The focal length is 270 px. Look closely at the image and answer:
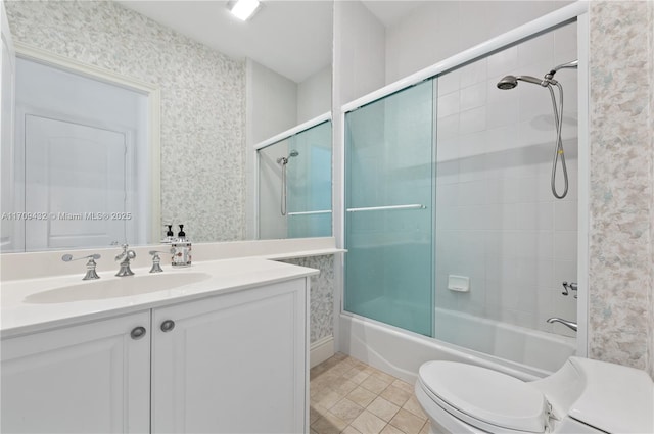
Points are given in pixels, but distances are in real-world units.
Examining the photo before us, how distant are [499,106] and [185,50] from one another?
185cm

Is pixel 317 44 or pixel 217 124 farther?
pixel 317 44

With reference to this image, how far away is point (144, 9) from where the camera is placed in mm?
1115

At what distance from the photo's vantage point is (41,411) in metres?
0.53

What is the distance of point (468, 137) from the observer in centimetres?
187

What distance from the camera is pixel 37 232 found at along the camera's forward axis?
91 centimetres

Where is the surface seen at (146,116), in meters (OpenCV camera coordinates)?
(-0.76, -0.42, 1.12)

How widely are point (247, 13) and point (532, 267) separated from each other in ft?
7.20

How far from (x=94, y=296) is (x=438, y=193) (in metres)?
2.01

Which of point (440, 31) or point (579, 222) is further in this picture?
point (440, 31)

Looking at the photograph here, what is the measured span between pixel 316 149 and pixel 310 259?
73cm

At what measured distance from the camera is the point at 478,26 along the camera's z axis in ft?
5.89

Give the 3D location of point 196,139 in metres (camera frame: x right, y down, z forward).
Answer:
(-0.61, -0.36, 1.24)

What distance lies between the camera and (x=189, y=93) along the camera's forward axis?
123 cm

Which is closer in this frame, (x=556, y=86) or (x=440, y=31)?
(x=556, y=86)

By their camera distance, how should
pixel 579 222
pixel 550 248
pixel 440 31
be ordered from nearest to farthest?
pixel 579 222 < pixel 550 248 < pixel 440 31

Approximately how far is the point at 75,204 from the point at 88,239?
13 centimetres

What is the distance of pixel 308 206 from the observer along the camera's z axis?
5.71 feet

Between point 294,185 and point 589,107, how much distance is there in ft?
4.47

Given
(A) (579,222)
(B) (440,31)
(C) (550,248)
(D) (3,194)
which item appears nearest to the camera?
(D) (3,194)

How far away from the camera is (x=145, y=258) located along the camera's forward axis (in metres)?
1.07

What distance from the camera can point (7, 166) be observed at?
851mm

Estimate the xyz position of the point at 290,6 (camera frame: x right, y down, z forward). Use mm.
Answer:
(-220, -1278, 1615)
